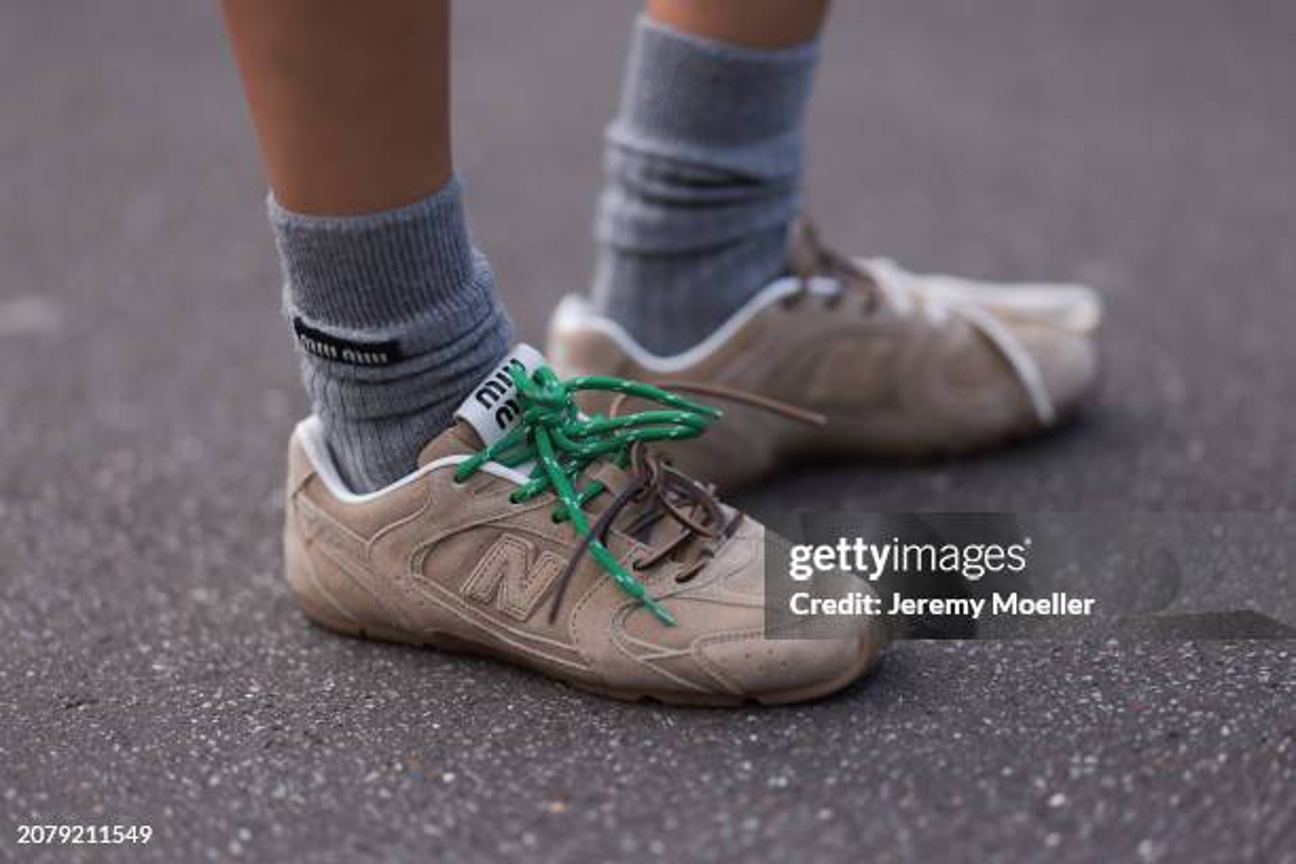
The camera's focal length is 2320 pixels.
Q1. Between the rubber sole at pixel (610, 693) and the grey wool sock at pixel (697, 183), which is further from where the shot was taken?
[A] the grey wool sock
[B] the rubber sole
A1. A

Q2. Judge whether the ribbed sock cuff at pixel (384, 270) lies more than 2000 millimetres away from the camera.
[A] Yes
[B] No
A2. B

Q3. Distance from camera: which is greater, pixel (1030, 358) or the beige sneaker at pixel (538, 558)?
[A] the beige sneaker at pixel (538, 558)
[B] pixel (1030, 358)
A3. B

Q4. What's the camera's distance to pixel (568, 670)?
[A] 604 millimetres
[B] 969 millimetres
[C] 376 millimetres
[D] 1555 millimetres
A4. B

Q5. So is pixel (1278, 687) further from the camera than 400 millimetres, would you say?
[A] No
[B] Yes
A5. B

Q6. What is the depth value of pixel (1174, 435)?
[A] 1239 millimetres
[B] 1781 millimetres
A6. A

